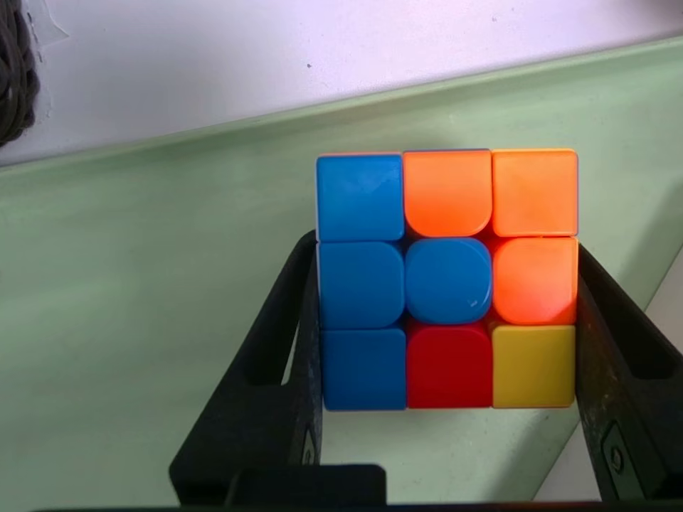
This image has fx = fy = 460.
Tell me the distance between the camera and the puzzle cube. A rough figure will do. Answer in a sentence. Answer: The distance from the camera to the puzzle cube is 0.11 m.
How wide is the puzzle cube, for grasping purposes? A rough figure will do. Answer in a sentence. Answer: To grasp the puzzle cube, the gripper must open about 0.06 m.
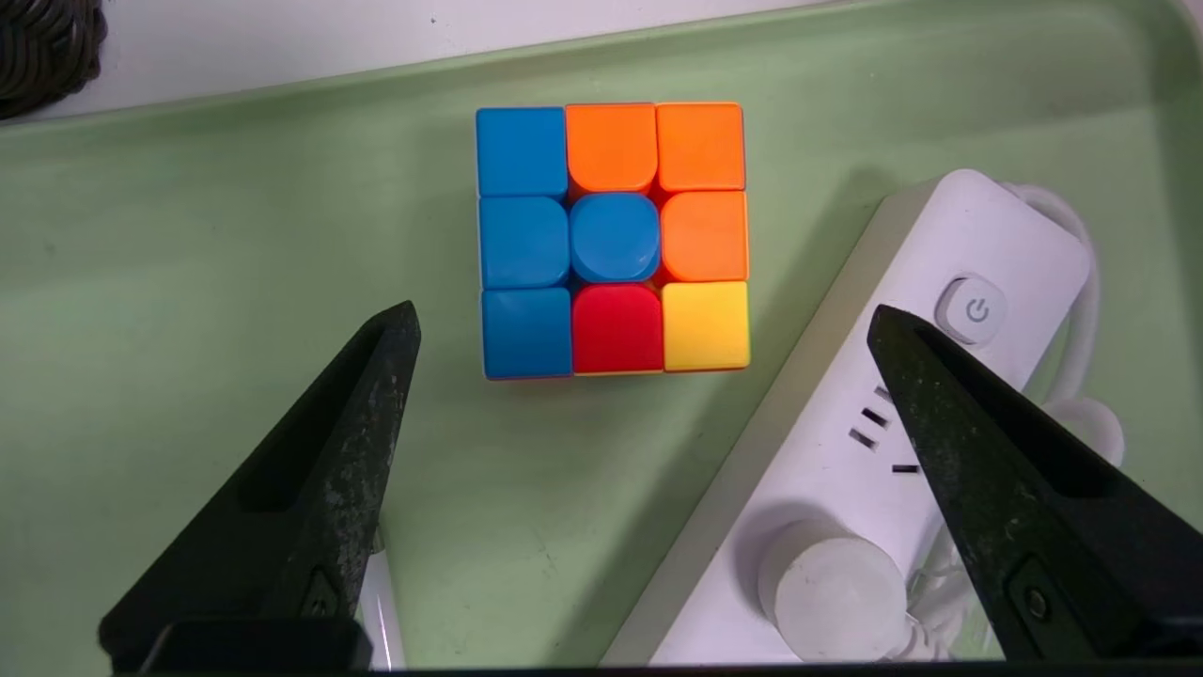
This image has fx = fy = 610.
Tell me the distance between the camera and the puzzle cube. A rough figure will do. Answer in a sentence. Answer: The distance from the camera to the puzzle cube is 0.12 m.
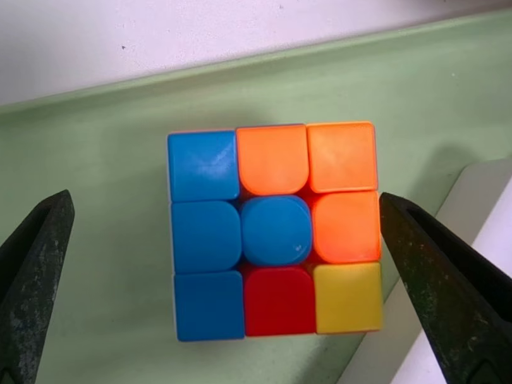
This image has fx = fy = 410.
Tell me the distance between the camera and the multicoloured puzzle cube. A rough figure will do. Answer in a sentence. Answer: The distance from the camera to the multicoloured puzzle cube is 0.11 m.
